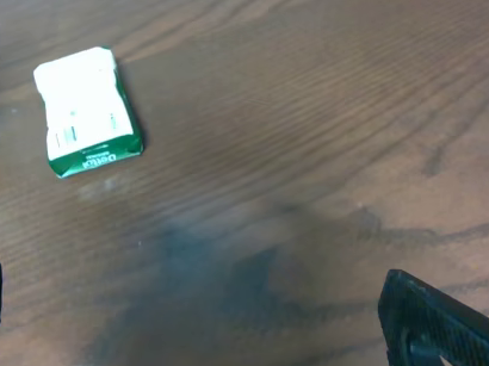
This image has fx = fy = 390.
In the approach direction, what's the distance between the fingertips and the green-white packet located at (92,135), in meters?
0.147 m
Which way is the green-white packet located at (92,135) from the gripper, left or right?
Left
